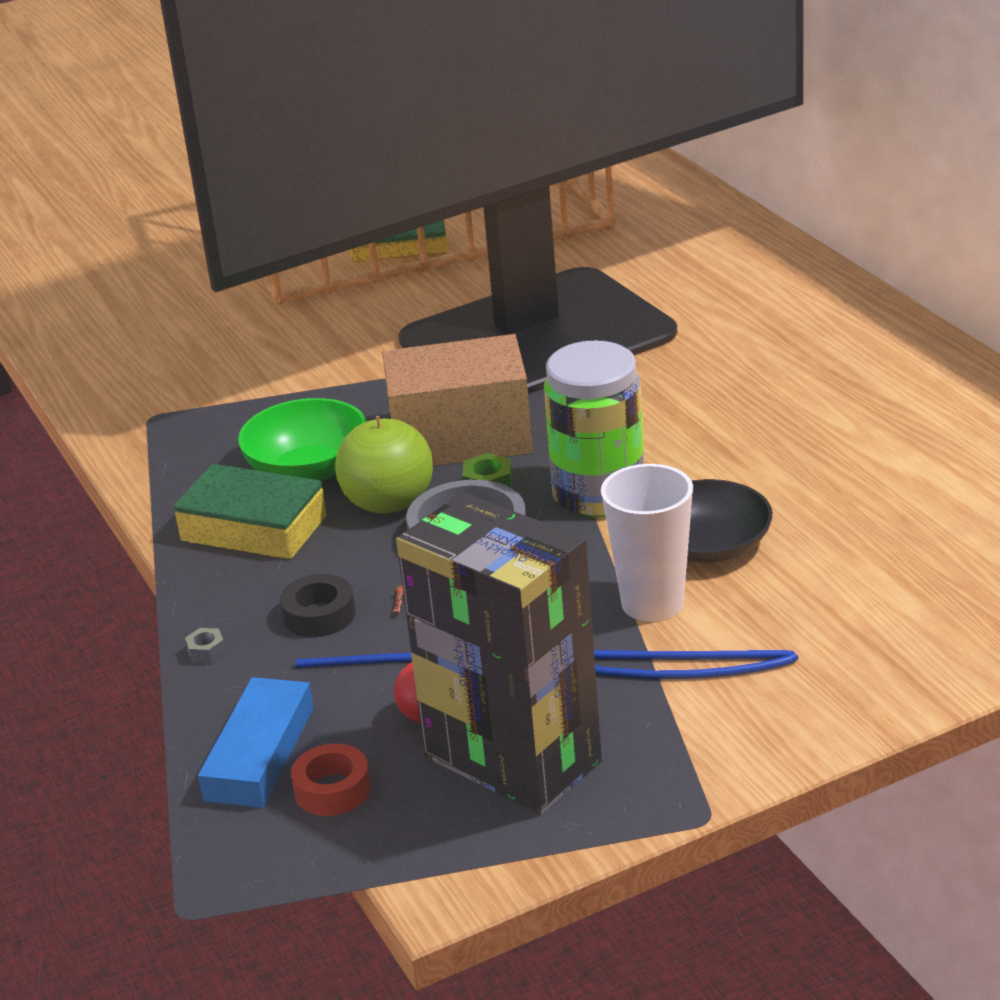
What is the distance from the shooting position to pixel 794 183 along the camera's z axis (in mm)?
2009

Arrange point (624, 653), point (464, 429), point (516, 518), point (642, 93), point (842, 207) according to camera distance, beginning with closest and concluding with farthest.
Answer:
point (516, 518)
point (624, 653)
point (464, 429)
point (642, 93)
point (842, 207)

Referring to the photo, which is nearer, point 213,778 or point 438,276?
point 213,778

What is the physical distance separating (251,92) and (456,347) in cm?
27.3

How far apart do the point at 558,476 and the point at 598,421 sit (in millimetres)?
70

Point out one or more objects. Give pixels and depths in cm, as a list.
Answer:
- sponge (250, 511): 161.0 cm
- box (502, 649): 127.9 cm

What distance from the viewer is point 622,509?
1448 millimetres

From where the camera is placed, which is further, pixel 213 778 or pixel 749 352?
pixel 749 352

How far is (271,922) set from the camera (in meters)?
2.474

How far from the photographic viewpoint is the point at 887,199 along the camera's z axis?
1.872 m

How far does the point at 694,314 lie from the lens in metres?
1.896

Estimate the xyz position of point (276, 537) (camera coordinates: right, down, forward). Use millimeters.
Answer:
(-175, 29, 1601)

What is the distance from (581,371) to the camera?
61.91 inches

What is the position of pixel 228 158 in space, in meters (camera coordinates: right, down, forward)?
(-0.217, -0.273, 1.637)

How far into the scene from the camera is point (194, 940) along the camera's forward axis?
8.066 feet

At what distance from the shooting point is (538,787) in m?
1.325

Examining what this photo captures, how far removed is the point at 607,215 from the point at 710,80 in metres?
0.249

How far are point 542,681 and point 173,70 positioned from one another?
0.605m
